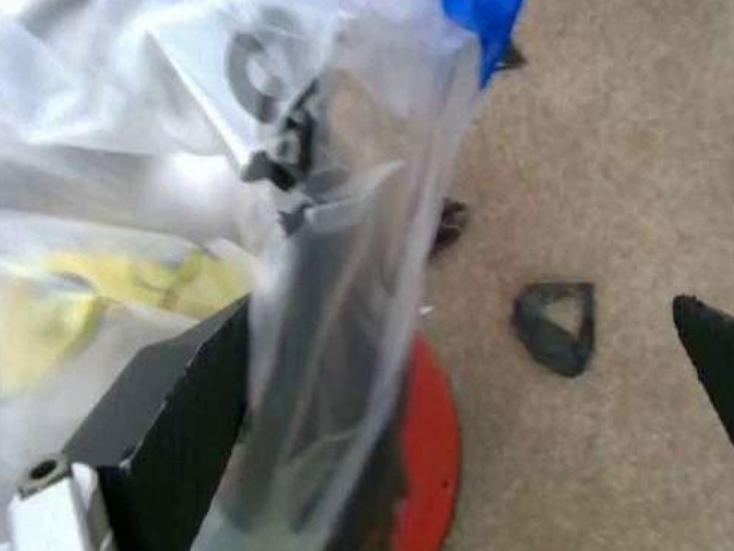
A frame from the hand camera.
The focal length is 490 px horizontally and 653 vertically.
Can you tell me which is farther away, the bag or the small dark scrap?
The small dark scrap

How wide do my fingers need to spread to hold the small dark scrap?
About 5.7 centimeters

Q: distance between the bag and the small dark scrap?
About 29.7 centimeters

